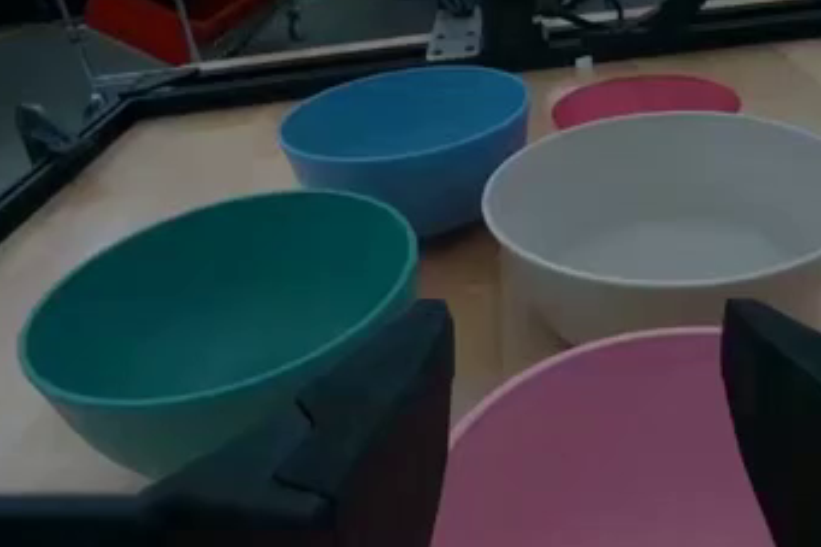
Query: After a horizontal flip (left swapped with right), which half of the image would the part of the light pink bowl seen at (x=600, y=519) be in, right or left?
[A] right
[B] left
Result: [B]
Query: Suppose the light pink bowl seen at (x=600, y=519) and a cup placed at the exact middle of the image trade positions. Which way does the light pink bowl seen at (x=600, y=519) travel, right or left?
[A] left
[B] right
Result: [A]
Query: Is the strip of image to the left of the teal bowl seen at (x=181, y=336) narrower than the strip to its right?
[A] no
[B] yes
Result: [B]
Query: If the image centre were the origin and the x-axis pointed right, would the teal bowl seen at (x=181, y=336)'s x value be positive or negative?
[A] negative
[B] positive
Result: [A]
